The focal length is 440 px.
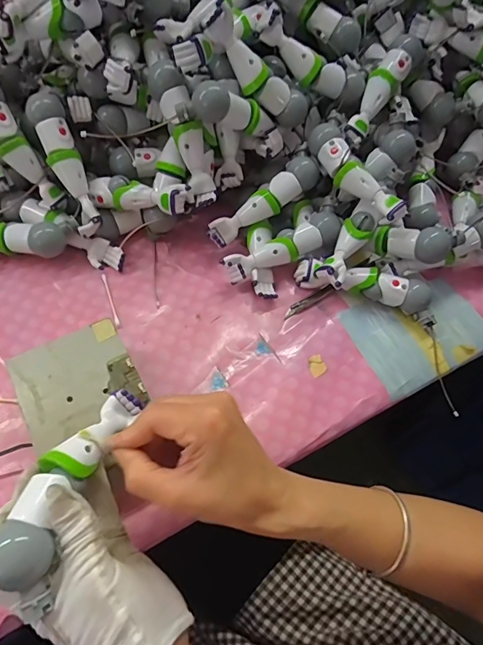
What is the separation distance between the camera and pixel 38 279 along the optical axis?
1.562 ft

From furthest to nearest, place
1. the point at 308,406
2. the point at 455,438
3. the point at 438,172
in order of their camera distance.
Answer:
the point at 455,438 → the point at 438,172 → the point at 308,406

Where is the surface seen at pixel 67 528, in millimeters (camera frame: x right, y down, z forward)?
(-101, 119, 254)

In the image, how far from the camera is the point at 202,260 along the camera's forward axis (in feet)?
1.645

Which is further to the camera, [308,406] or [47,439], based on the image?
[308,406]

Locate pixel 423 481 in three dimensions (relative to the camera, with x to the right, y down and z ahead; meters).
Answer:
(0.468, 0.408, 1.128)

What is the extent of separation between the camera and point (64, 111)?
0.455 meters

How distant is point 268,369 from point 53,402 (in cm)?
19.5

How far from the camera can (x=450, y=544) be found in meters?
0.305

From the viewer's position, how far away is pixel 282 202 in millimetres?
480

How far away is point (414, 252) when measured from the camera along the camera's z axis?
0.455 m

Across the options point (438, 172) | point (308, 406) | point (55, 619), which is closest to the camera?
point (55, 619)

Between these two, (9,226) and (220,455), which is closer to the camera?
(220,455)

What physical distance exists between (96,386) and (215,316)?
14.8 cm

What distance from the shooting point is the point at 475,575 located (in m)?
0.302

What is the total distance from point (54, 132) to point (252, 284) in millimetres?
252

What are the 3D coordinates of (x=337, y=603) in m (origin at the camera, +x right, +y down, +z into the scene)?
(0.096, 0.280, 0.437)

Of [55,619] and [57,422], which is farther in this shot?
[57,422]

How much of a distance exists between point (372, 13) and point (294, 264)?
1.037 ft

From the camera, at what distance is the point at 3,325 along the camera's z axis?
0.441 metres

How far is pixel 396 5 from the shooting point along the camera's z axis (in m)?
0.498

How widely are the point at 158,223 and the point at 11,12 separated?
0.228 metres

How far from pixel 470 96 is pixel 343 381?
1.219 ft
